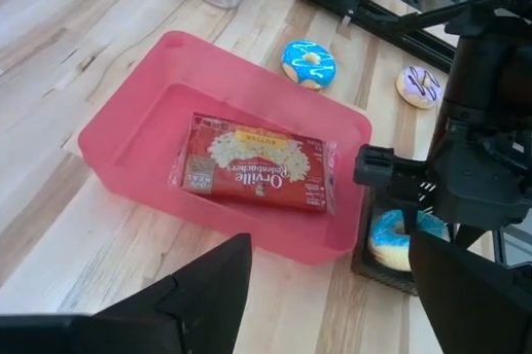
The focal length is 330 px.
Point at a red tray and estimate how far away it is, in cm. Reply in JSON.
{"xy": [191, 77], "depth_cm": 40.7}
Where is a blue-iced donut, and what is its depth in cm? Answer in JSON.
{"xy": [308, 61], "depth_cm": 48.2}
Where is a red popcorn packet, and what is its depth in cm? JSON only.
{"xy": [246, 163], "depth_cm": 37.1}
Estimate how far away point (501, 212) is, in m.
0.23
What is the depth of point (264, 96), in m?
0.41
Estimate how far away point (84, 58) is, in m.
0.38
